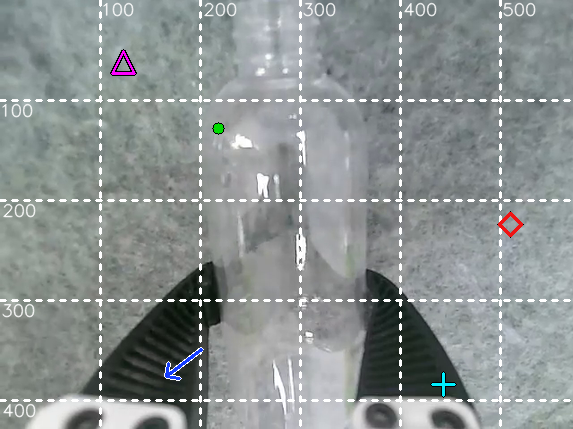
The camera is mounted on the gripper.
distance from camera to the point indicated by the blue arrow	0.08 m
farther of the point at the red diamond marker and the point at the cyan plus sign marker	the point at the red diamond marker
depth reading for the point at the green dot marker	0.12 m
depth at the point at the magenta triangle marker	0.11 m
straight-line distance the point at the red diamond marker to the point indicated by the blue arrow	0.12 m
